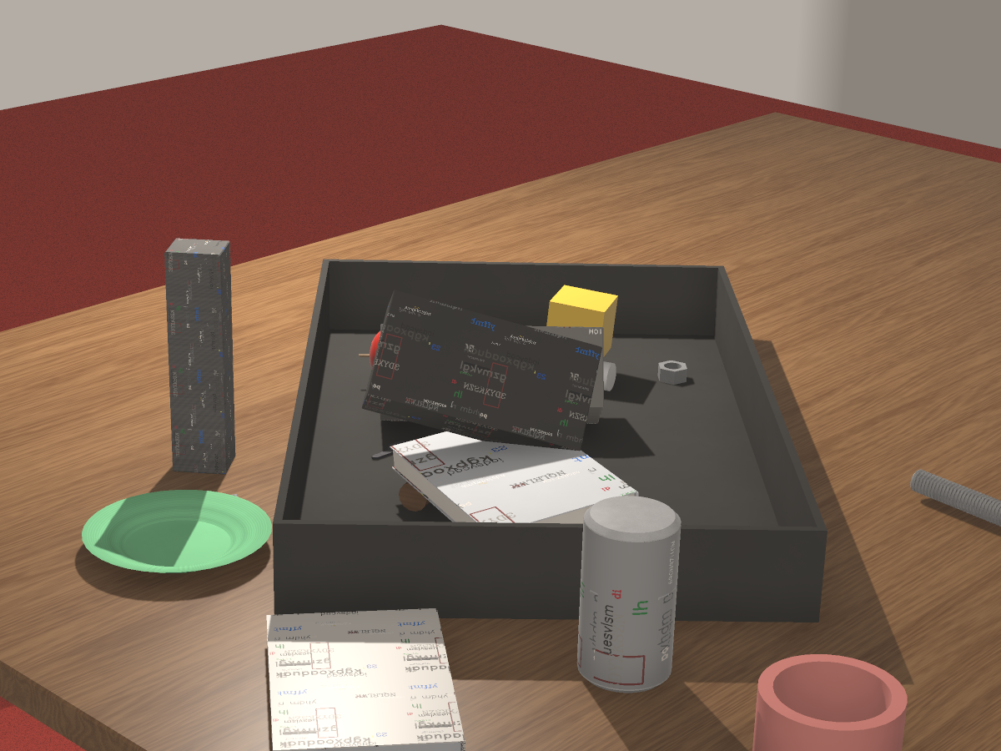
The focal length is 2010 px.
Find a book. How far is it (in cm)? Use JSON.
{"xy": [361, 682], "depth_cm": 134.9}
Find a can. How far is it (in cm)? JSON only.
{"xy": [628, 593], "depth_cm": 134.6}
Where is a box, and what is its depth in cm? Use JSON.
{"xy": [200, 355], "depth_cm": 165.6}
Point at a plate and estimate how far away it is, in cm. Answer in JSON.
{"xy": [176, 531], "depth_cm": 158.4}
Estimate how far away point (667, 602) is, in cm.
136.2
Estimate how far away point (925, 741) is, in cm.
133.1
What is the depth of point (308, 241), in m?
5.240
